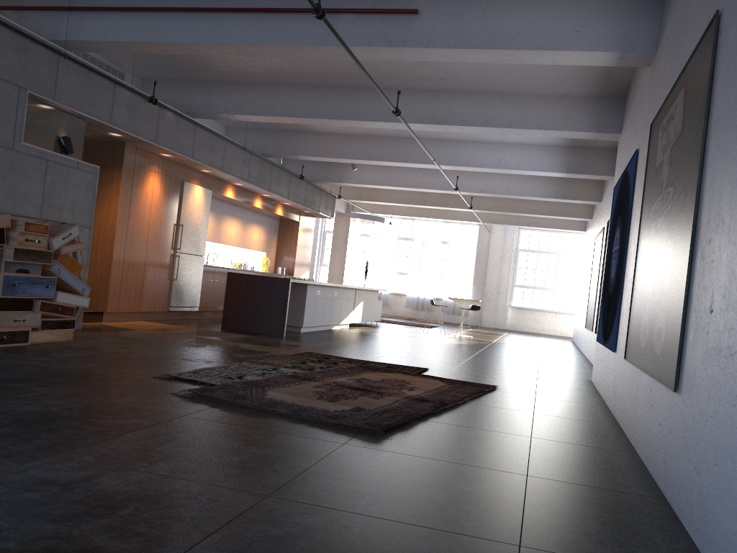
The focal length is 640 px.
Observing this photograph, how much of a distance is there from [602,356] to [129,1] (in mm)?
7002

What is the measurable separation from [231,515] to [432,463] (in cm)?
143

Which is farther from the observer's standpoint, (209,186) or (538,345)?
(538,345)

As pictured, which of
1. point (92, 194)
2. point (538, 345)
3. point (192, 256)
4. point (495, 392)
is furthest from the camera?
point (538, 345)

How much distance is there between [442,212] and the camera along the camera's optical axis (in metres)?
21.1

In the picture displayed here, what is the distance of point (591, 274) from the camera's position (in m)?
14.9

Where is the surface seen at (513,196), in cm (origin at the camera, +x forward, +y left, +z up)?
(1504, -278, 221)

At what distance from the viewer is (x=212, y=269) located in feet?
40.7

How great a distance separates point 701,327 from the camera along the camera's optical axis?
315 centimetres

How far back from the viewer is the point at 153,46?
7.41 metres

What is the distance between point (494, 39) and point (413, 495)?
16.1 ft

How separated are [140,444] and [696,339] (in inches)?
116

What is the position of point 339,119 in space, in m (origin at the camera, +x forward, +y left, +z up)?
(9.77, 0.87, 2.63)

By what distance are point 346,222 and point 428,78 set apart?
1300cm

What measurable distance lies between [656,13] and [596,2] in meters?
0.57

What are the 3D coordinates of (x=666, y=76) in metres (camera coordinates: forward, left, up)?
(5.22, -2.22, 1.75)

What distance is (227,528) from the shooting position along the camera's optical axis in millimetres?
2408

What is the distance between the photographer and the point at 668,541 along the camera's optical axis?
281 cm

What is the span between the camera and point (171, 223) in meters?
10.9

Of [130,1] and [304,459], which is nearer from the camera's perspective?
[304,459]

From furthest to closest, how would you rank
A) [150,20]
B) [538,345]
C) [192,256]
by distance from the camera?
1. [538,345]
2. [192,256]
3. [150,20]

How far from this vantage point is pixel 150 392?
15.7 ft

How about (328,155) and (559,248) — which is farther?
(559,248)
